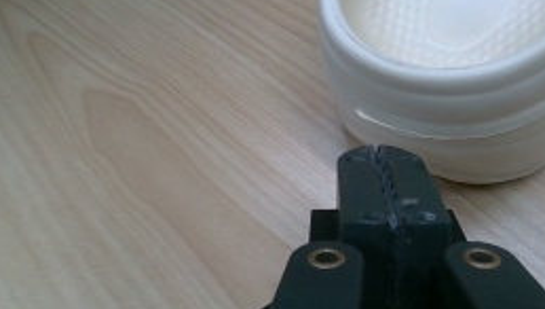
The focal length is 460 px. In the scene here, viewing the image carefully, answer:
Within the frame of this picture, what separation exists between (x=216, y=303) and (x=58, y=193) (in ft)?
0.267

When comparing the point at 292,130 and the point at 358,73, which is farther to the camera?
the point at 292,130

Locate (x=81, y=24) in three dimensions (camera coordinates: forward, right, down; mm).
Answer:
(235, -90, -62)

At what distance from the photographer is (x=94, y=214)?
6.84 inches

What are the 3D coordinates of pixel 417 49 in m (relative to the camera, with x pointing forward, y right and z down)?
(0.124, 0.040, -0.029)

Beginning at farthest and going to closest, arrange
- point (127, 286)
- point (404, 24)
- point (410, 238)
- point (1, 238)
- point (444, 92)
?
point (1, 238), point (127, 286), point (404, 24), point (444, 92), point (410, 238)

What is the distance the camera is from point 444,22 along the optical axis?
0.412 feet

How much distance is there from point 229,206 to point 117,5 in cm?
13.1

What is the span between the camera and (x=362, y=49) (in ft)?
0.376

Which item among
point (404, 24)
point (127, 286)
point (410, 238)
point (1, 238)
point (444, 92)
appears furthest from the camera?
point (1, 238)

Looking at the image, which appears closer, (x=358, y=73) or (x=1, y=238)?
(x=358, y=73)

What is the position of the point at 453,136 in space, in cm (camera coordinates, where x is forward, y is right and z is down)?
(11.5, 4.7, -0.5)

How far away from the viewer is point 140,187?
0.570ft

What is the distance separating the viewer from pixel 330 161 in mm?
154

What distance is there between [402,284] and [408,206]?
0.013 metres

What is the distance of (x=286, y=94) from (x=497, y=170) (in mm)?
82

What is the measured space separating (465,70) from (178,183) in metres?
0.107

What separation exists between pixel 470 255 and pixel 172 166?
12.5cm

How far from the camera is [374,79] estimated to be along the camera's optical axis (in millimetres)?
115

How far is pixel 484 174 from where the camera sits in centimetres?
12.5

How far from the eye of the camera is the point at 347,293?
6.3cm

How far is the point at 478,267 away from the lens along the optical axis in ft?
0.215
